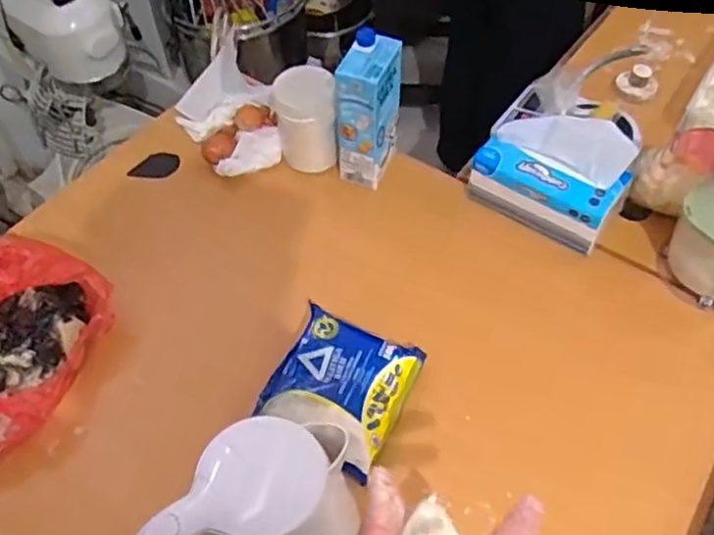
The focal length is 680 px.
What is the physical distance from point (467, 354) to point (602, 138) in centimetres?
34.9

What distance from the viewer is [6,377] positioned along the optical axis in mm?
762

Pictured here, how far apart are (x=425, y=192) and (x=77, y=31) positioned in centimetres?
78.0

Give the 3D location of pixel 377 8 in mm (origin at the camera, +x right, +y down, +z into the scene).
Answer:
(58, -742, 1955)

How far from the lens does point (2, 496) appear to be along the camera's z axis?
0.743 meters

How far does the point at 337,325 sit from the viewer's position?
792mm

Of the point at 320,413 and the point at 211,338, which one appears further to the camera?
the point at 211,338

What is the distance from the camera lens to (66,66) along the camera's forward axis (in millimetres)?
1344

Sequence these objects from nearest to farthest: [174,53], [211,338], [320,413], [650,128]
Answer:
1. [320,413]
2. [211,338]
3. [650,128]
4. [174,53]

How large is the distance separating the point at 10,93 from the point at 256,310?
41.70 inches

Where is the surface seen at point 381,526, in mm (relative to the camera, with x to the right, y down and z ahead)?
(11, 117, 309)

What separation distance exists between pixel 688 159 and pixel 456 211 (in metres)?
0.322

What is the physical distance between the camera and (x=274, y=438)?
1.789ft

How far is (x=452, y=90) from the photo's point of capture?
67.14 inches

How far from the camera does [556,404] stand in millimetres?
945

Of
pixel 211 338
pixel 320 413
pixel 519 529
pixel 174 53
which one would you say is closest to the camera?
pixel 519 529

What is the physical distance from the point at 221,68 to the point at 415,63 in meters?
1.321

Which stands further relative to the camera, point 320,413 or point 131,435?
point 131,435

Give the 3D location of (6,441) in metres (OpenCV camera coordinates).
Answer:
(-0.382, 0.189, 0.744)

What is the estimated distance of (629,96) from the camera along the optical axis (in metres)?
1.066

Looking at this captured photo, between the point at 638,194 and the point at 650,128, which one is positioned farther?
the point at 650,128

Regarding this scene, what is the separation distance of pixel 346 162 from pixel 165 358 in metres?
0.361

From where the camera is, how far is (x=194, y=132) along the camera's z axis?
39.21 inches
